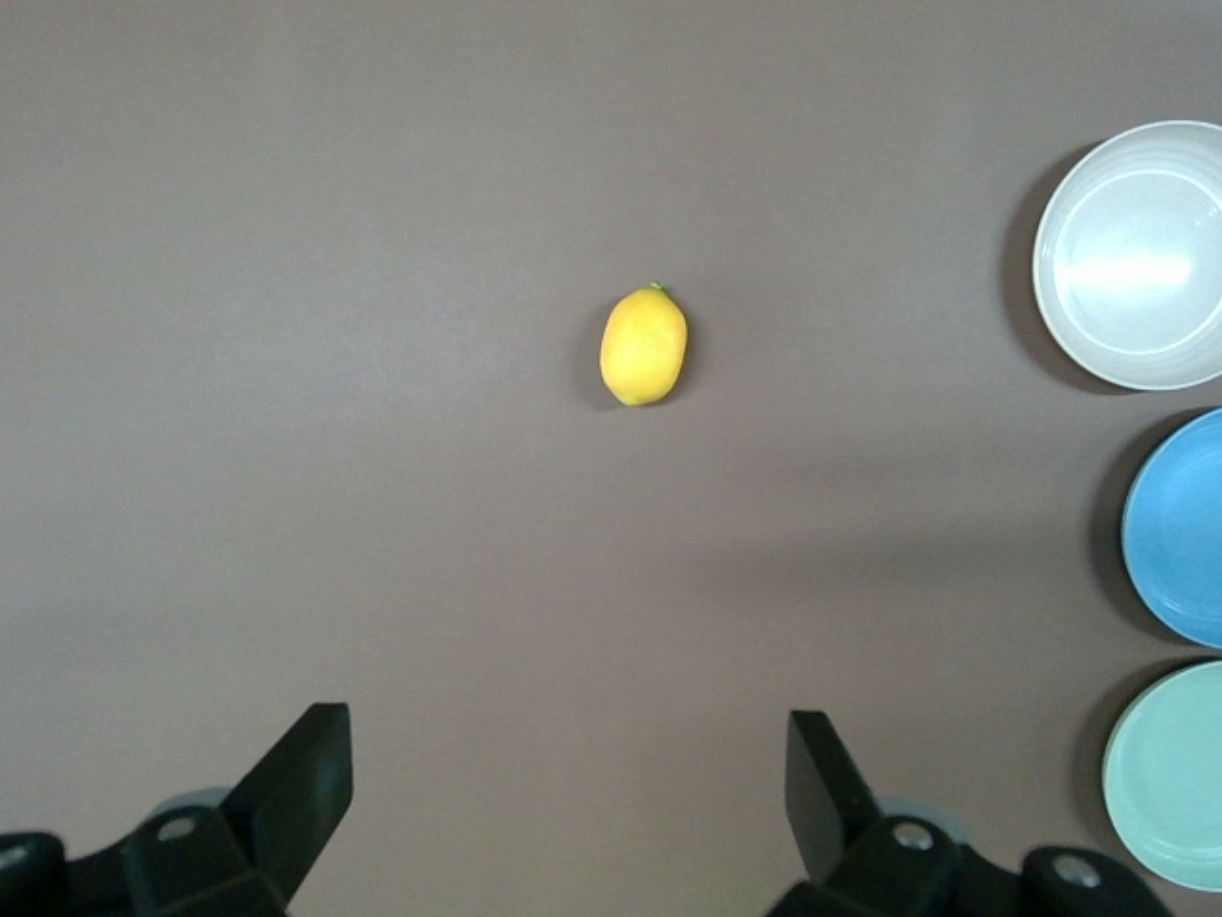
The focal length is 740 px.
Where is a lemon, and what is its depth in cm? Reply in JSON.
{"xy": [646, 325], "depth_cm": 52.4}
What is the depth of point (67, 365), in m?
0.598
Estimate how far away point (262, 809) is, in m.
0.114
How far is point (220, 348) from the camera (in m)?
0.595
